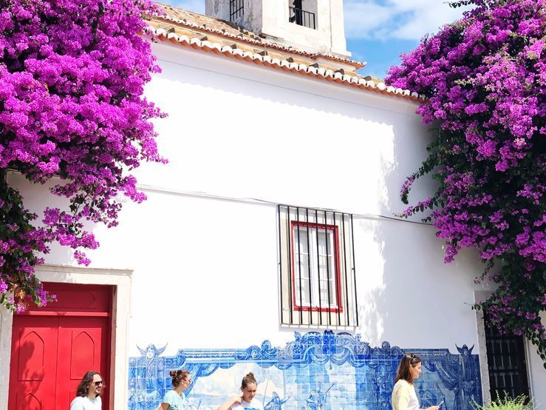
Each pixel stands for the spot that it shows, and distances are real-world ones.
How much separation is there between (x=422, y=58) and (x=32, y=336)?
7695 mm

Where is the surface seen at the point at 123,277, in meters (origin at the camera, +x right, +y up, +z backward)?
(-1.69, -0.81, -7.84)

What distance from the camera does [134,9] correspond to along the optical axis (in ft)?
24.1

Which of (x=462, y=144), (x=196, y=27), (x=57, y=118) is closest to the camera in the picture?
(x=57, y=118)

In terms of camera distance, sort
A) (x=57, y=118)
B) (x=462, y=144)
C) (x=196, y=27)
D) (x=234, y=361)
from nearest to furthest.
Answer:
1. (x=57, y=118)
2. (x=234, y=361)
3. (x=462, y=144)
4. (x=196, y=27)

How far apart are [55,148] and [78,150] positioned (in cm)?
37

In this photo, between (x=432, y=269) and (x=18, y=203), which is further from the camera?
(x=432, y=269)

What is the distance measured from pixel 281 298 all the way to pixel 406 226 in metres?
2.66

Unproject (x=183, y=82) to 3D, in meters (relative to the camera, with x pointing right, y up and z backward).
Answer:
(-1.14, 1.55, -8.77)

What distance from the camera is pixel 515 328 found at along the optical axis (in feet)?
35.5

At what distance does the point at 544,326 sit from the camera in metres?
11.6

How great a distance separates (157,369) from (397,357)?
3.76 metres

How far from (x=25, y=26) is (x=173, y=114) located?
2.34 meters

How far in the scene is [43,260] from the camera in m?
7.08

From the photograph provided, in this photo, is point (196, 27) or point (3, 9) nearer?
point (3, 9)

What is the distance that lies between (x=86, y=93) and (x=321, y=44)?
494 inches

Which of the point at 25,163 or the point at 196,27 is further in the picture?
the point at 196,27

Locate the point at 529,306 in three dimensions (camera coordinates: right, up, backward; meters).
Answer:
(3.83, -1.50, -10.65)

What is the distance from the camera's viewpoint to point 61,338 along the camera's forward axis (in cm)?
757

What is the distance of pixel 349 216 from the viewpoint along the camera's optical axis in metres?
10.0

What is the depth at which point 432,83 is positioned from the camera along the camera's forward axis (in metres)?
11.1

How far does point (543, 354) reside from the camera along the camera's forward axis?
11.2 m

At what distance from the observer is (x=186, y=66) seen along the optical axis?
348 inches
